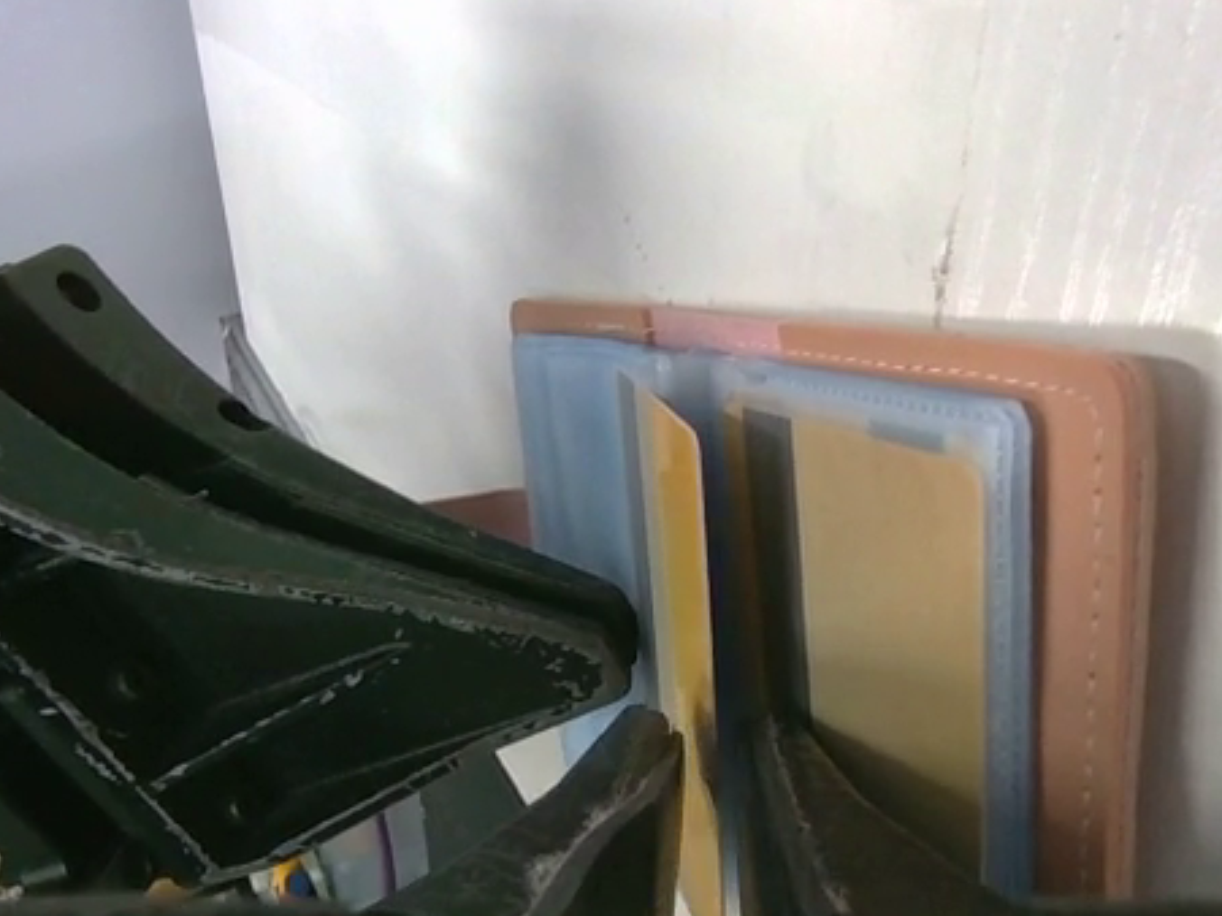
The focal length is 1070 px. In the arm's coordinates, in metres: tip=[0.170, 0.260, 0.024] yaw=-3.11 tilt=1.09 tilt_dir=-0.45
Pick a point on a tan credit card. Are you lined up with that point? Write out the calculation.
Tan credit card: pixel (670, 462)
Going straight down, the gripper lands at: (716, 726)
Error right in the image ≈ -0.018 m
Error up in the image ≈ 0.034 m
Image right, in the arm's axes = (cos(yaw), sin(yaw)) = (cos(-3.11), sin(-3.11)) = (-1.000, -0.032)
Image up, in the arm's axes = (-sin(yaw), cos(yaw)) = (0.032, -1.000)
Move = error right × image right + error up × image up = -0.018 × (-1.000, -0.032) + 0.034 × (0.032, -1.000) = (0.019, -0.033) m
Goal = tip + move = (0.170, 0.260) + (0.019, -0.033) = (0.189, 0.227) m
Length of the move = √(0.019² + (-0.033)²) = 0.038 m
Lined up (within 0.02 m)? 0.038 ≥ 0.02, so no
